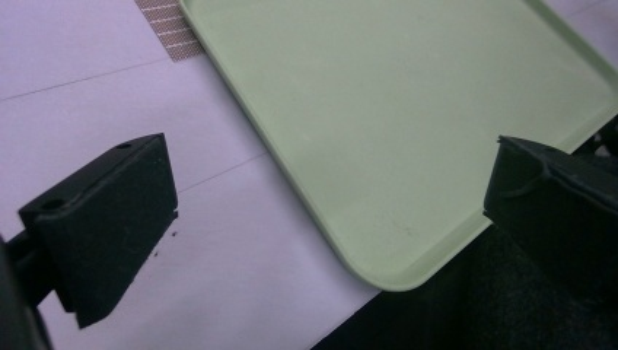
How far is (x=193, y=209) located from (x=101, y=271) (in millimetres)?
113

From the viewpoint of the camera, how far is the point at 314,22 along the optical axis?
0.257m

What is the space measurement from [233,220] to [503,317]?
19.7cm

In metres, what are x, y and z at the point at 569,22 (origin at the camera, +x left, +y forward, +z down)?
(-0.314, 0.376, -0.182)

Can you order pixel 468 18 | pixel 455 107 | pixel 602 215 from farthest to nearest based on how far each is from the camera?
pixel 468 18
pixel 455 107
pixel 602 215

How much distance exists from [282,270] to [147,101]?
13.0 cm

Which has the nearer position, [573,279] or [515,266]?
[573,279]

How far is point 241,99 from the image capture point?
20.1cm

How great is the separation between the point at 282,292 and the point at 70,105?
0.159 m

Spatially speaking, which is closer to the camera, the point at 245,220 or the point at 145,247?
the point at 145,247

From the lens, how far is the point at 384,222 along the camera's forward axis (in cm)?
19.3

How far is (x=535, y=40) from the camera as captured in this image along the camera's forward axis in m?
0.333

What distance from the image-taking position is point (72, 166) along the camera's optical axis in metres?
0.164

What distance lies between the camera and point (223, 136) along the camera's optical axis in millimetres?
196

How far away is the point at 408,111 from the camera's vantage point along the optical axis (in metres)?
0.241

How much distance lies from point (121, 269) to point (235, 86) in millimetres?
157

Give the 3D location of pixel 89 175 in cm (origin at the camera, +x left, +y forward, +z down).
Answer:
(4.4, 6.3, 0.0)

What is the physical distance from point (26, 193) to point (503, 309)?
0.297m

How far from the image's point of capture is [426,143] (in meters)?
0.231

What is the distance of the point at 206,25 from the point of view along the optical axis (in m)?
0.228

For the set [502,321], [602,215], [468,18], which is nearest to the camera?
[602,215]

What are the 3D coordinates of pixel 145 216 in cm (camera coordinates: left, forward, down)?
(3.8, 7.4, 1.0)

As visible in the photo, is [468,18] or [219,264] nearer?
[219,264]
